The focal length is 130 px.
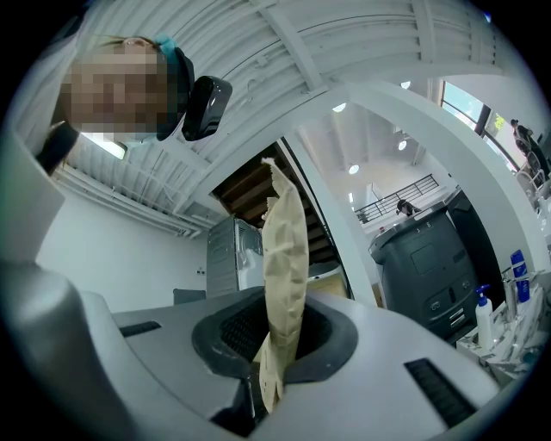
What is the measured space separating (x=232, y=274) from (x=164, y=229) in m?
2.23

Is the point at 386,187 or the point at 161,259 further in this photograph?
the point at 386,187

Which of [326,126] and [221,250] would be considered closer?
[221,250]

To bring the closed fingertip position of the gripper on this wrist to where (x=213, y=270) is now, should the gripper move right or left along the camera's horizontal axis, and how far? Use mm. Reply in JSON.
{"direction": "left", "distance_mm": 644}

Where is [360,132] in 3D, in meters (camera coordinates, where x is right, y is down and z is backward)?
(2.599, -2.816, -3.236)

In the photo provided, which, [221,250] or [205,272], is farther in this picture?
[205,272]

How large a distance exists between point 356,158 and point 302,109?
4.26m

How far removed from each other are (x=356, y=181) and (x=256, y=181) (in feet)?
16.50

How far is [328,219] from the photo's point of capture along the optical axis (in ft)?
2.42

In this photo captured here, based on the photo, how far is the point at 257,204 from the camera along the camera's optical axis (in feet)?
6.98

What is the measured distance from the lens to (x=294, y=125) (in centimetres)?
124.5

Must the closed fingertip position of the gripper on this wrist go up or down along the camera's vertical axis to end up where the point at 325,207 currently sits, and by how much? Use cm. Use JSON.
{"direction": "up", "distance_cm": 14.3}

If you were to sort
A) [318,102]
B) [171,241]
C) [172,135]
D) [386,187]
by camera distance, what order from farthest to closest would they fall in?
[386,187]
[171,241]
[172,135]
[318,102]

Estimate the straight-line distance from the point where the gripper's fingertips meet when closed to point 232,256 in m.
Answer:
1.12

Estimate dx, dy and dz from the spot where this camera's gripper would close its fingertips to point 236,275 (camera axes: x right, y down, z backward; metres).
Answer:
(-0.340, 0.397, -0.922)

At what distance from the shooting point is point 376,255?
68.5 cm

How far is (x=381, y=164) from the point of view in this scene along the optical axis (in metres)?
4.32

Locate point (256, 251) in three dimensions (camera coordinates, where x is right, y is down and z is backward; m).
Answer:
(-0.226, 0.310, -1.348)

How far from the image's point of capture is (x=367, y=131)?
319.5cm

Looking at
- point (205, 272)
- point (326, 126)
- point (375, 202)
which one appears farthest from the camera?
point (375, 202)

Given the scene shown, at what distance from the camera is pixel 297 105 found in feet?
3.49

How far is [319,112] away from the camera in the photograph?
113.3cm

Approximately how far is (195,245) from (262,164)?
233.0cm

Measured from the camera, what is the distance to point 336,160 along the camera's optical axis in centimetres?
422.7

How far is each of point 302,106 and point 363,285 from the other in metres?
1.58

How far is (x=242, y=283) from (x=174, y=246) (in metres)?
2.21

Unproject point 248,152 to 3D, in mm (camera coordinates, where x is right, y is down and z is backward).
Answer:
(-350, -837, -1443)
